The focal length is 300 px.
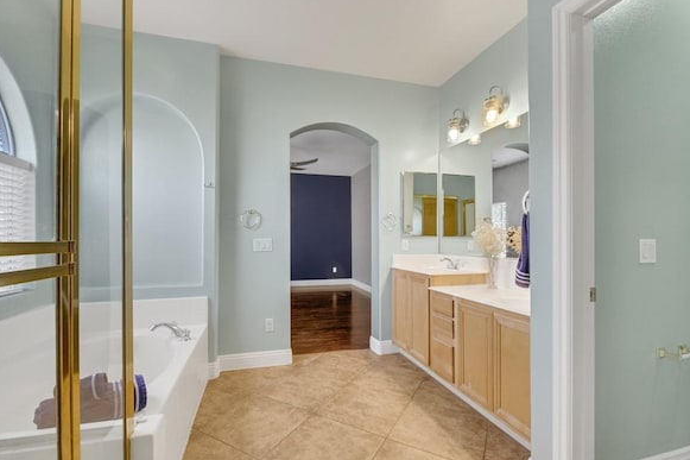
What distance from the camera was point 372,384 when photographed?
2456 mm

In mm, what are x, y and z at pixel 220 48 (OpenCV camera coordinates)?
(-1109, -1610, 2665)

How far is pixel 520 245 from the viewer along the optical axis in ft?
7.12

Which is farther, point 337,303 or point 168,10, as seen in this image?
point 337,303

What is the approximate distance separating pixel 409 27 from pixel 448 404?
2855mm

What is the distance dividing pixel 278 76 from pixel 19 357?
113 inches

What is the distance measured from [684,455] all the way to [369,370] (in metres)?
1.88

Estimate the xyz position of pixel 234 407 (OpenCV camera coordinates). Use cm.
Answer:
(-77, 124, 210)

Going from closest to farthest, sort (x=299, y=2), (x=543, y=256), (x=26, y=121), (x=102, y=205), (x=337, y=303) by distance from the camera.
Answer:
(x=26, y=121) < (x=102, y=205) < (x=543, y=256) < (x=299, y=2) < (x=337, y=303)

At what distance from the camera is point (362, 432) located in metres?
1.84

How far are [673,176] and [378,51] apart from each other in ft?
7.32

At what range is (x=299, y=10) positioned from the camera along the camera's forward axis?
87.4 inches

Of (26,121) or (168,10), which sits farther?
(168,10)

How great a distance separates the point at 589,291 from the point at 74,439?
1843 mm

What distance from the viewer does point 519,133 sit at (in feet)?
7.91

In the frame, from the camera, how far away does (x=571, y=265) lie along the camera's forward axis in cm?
126

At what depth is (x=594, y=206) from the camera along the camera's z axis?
52.1 inches

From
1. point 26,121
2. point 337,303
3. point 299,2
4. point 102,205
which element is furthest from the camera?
point 337,303

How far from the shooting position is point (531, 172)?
1443mm

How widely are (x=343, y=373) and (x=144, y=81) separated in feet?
9.73

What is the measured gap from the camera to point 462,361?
7.01 feet

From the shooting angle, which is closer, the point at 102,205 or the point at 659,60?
the point at 102,205

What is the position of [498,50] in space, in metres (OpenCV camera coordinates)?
(1.30, -1.52, 2.61)
